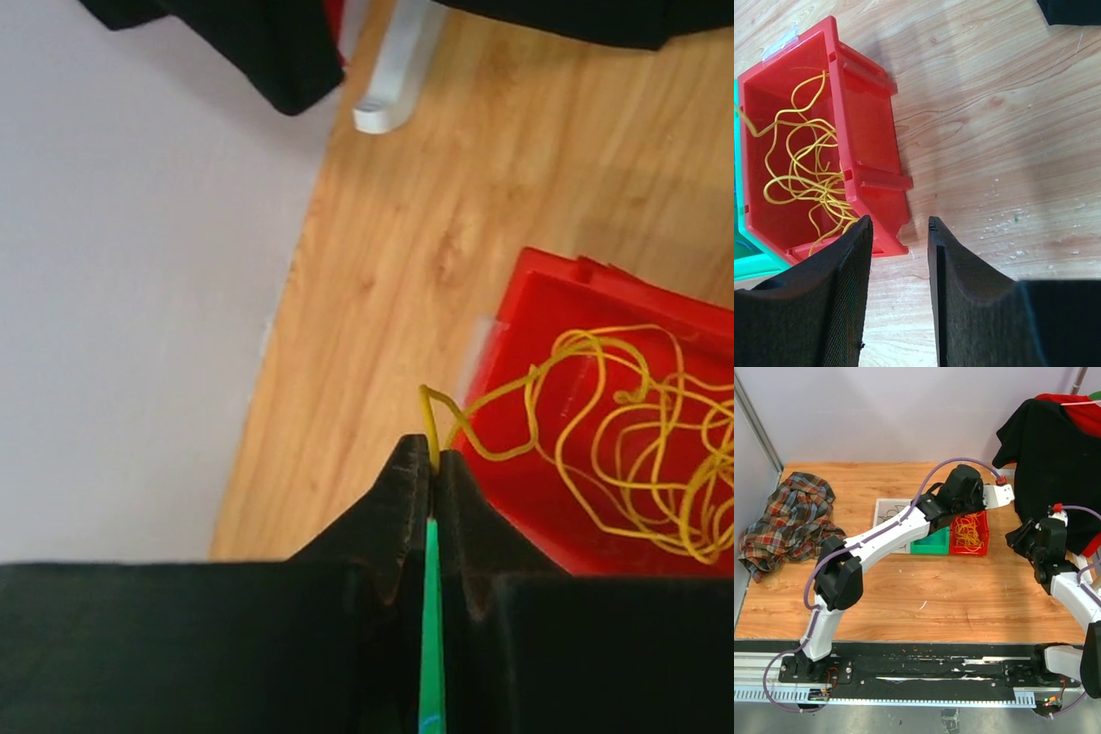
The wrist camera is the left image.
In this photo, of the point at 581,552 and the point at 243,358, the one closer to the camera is the point at 581,552.
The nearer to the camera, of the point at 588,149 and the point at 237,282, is the point at 588,149.
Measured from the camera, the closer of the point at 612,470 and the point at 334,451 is the point at 612,470.
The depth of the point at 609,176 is 0.342 m.
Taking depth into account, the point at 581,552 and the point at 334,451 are 0.243 m apart.
